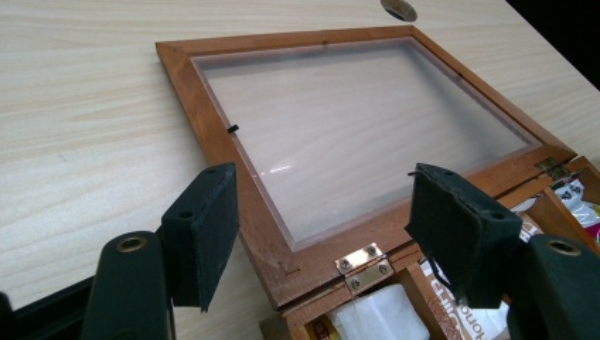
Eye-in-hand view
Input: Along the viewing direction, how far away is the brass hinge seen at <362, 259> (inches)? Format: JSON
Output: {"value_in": 5.5}
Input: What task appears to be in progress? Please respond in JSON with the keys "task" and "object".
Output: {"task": "opening or closing the lid", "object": "wooden box"}
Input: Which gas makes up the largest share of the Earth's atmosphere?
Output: Nitrogen makes up the largest share of the Earth's atmosphere.
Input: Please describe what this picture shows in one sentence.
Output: A black two-fingered gripper is positioned above an open wooden box with a clear-panelled lid, which rests on a pale wood-grain surface and holds packets in its compartments.
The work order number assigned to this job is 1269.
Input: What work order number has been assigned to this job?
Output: The work order number is 1269.
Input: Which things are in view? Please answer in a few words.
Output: Wooden box, clear-panelled lid, metal hinges, packets, black gripper fingers, pale tabletop.
